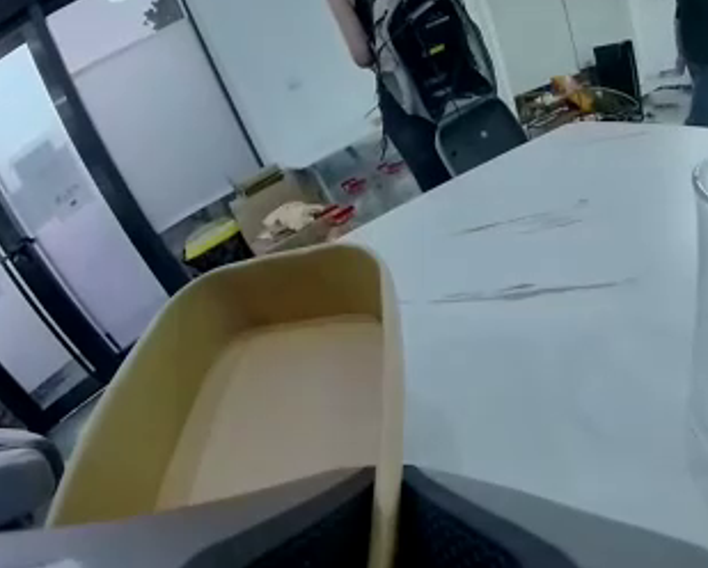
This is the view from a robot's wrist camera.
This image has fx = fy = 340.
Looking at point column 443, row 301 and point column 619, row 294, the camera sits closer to point column 619, row 294.
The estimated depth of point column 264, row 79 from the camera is 216.2 cm.
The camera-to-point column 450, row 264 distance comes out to 28.9 cm.
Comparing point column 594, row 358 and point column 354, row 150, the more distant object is point column 354, row 150.
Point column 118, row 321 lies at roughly 243.7 cm from the camera.
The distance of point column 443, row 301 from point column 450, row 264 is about 5.4 cm.
